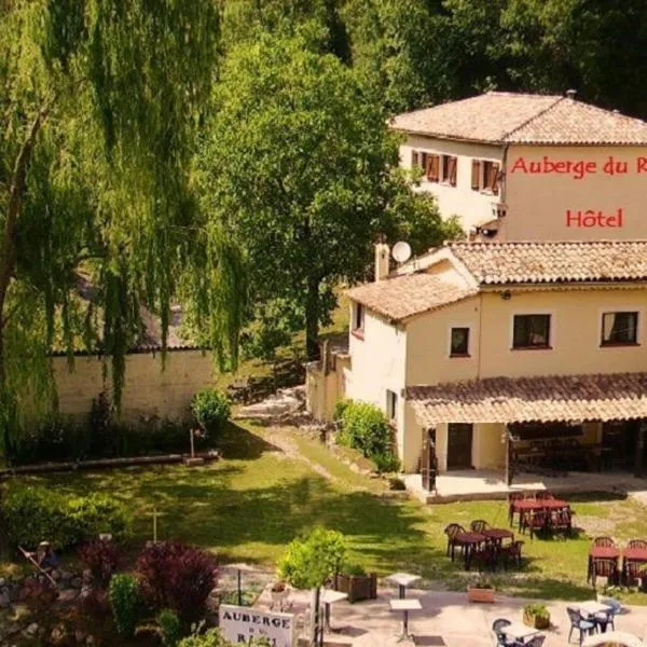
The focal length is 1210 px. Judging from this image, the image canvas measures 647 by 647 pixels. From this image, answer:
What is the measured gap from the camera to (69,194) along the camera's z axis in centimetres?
2445

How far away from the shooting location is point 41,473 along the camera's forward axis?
32.2 m

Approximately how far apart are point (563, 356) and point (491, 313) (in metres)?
2.50

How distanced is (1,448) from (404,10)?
134ft

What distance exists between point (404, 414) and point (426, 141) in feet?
67.5

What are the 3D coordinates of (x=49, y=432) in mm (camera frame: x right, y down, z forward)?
(-7552, 3012, 33375)

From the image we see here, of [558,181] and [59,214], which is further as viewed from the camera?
[558,181]

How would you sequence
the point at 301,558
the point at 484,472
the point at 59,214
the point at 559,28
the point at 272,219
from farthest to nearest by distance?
the point at 559,28, the point at 272,219, the point at 484,472, the point at 59,214, the point at 301,558

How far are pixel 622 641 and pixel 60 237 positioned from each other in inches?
526

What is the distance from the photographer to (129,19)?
2278cm

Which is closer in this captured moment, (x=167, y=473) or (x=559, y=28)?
(x=167, y=473)

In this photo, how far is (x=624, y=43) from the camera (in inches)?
2473

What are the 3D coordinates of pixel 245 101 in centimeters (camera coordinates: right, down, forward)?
(-266, -753, 4122)

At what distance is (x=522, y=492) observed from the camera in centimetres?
3084

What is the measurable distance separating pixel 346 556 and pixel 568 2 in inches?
1720

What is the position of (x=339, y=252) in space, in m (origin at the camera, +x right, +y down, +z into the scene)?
(0.52, -2.33, 40.09)

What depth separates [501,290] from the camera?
32594 mm

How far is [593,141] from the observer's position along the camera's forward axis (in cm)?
4322

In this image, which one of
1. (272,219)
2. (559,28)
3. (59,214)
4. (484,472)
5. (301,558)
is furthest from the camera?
(559,28)

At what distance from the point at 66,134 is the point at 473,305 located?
1312 cm

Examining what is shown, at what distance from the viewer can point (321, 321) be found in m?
42.3

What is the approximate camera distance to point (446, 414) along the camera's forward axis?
31328 millimetres

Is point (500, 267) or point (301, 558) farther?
point (500, 267)
